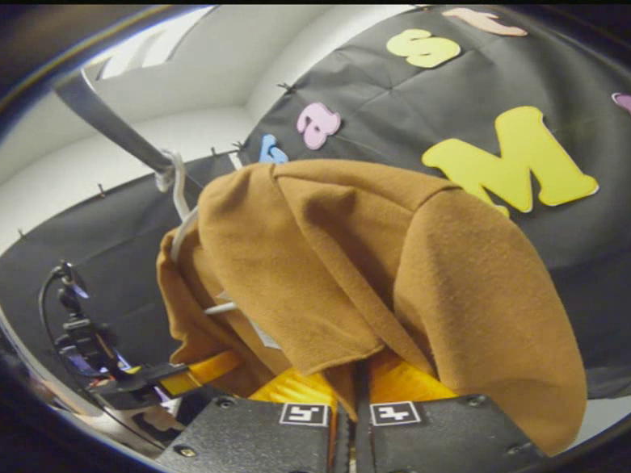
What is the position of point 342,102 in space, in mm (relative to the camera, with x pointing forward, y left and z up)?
(616, -60, 467)

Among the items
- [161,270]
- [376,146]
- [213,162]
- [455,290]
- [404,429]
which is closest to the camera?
[404,429]

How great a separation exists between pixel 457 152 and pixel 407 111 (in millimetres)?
172

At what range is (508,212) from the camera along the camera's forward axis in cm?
41.3

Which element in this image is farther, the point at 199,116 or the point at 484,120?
the point at 199,116

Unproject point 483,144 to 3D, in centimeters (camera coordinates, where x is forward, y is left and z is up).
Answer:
(39.0, -34.3, 24.9)

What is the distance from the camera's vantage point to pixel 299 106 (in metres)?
0.740

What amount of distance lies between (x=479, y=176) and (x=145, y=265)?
1.387 metres

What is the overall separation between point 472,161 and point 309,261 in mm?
510

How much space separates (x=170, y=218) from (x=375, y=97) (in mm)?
1142

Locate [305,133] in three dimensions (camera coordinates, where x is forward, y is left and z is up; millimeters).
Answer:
(790, 47, 418)

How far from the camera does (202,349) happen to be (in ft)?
0.692

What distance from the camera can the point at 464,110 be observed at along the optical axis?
38.2 centimetres

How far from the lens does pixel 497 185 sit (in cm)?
41.0

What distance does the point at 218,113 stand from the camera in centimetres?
137.8

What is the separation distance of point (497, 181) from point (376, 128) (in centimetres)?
34.7

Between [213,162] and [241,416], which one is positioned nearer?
[241,416]

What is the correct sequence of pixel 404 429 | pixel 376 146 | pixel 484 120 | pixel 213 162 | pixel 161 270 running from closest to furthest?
pixel 404 429, pixel 161 270, pixel 484 120, pixel 376 146, pixel 213 162

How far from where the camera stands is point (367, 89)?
1.768ft

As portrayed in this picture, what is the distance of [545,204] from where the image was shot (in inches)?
12.74

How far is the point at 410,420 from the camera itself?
5.0cm

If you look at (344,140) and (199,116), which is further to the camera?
(199,116)

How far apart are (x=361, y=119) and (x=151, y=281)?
3.913 ft
